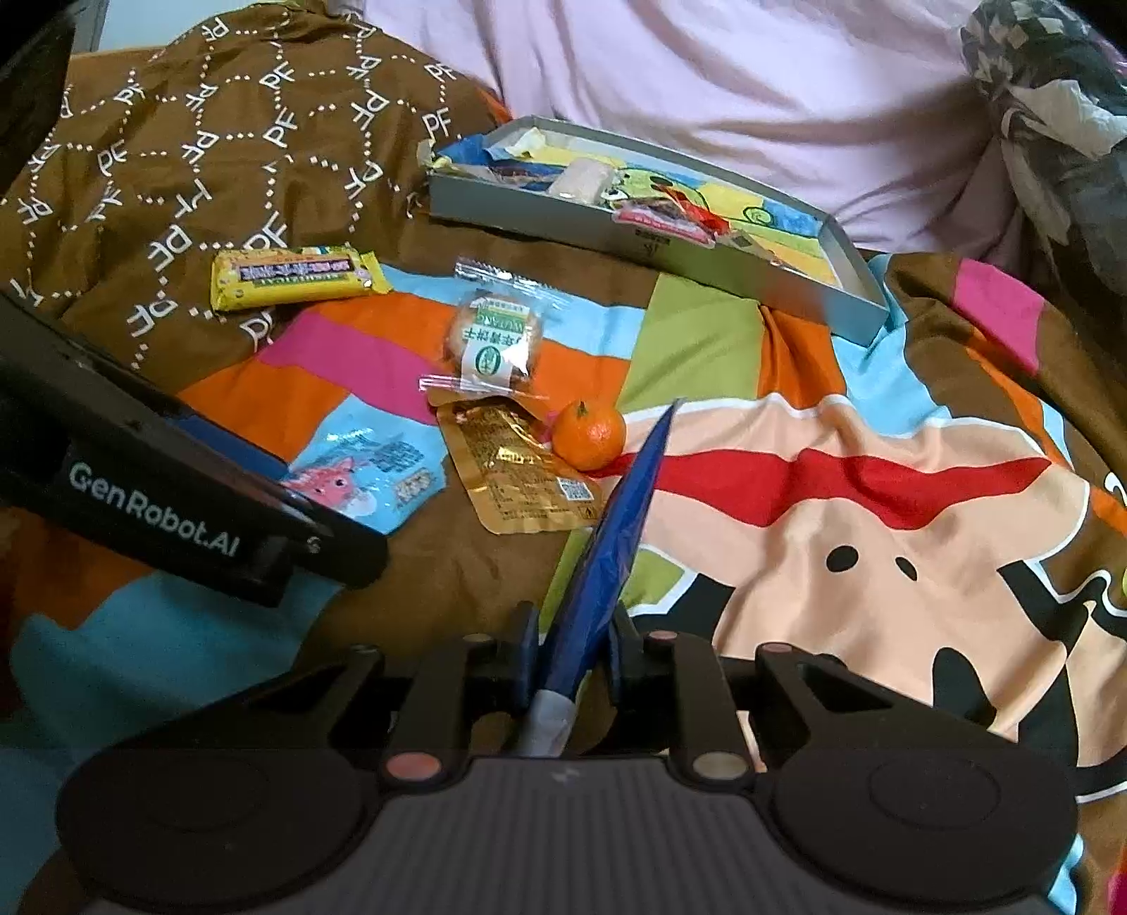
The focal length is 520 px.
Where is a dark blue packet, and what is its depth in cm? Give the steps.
Location: (620, 521)
Edges: (575, 571), (623, 588)
Size in pixels = √((623 - 575)² + (588 - 571)²) = 51 px
Physical size ≈ 1.3 cm
Depth = focal length × physical size / size in pixels = 520 × 1.3 / 51 = 13.3 cm
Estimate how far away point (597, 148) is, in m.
0.478
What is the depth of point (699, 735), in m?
0.062
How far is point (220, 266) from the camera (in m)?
0.227
